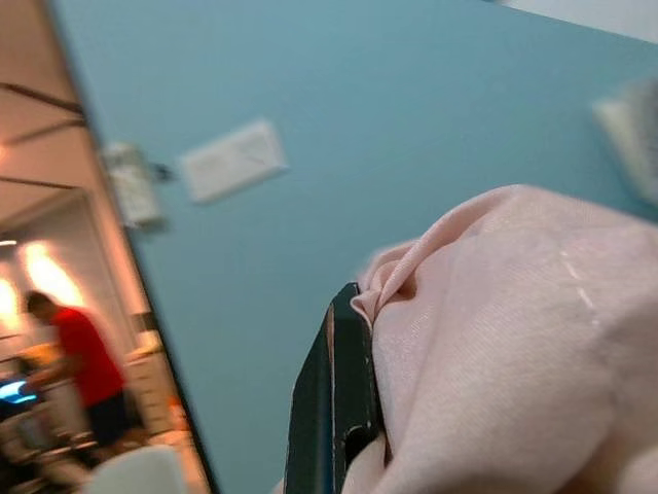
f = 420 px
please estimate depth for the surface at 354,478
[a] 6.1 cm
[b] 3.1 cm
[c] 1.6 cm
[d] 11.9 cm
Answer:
a
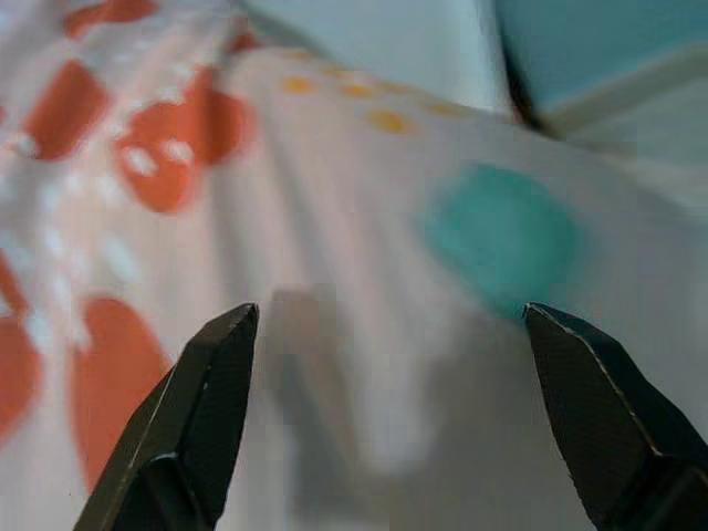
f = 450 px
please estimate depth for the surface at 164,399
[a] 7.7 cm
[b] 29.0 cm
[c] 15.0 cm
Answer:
a
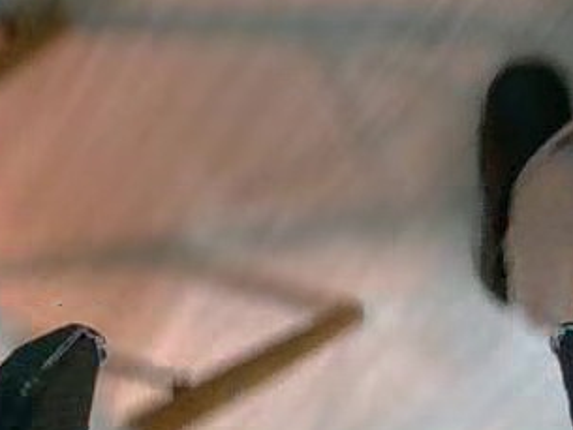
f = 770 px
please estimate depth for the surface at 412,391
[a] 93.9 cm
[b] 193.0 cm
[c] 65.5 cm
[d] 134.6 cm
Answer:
c
